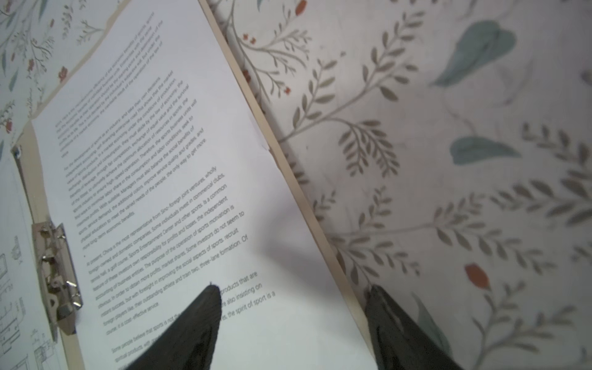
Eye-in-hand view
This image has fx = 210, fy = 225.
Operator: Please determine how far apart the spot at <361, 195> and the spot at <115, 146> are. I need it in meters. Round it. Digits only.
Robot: 0.19
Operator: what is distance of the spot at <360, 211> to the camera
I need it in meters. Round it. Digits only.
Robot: 0.10
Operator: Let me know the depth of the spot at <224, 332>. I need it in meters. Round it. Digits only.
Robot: 0.12
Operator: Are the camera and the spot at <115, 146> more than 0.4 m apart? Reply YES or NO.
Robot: NO
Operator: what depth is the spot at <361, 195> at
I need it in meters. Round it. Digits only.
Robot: 0.10
